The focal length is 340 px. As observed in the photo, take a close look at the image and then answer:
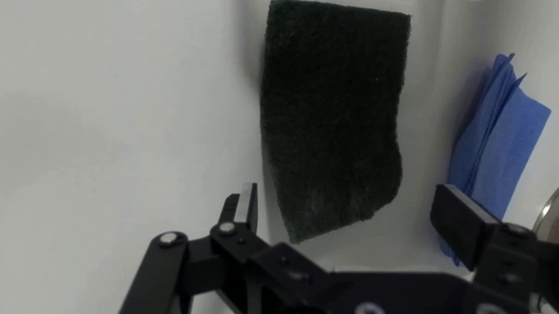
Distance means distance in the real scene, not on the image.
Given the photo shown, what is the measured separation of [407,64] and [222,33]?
15.2cm

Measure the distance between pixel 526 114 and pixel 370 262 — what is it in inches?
8.87

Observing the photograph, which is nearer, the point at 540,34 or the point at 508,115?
the point at 508,115

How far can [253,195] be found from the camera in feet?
0.47

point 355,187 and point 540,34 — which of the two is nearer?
point 355,187

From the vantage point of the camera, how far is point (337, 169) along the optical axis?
0.25m

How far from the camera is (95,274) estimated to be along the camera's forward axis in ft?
0.63

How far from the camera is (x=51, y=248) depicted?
180 mm

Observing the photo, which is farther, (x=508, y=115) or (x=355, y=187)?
(x=508, y=115)

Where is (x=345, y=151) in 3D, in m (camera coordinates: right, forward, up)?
(0.048, 0.252, 0.004)

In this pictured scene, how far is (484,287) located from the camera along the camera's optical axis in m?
0.08

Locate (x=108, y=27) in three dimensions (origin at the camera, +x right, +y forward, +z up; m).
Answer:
(-0.084, 0.171, 0.063)

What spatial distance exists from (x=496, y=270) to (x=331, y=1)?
0.19 meters

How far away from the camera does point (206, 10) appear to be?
0.19m

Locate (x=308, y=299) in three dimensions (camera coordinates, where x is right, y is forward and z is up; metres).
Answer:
(0.007, 0.080, -0.033)

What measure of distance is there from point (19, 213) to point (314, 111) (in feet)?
0.57

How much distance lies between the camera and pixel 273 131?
0.22 meters

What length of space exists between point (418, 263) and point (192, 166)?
0.25m

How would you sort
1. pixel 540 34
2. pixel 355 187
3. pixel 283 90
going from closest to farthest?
pixel 283 90 → pixel 355 187 → pixel 540 34

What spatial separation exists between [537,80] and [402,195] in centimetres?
21.5

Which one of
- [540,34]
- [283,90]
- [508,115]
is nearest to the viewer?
[283,90]

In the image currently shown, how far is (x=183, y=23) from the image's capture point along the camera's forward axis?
0.19m

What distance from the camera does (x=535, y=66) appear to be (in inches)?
14.13
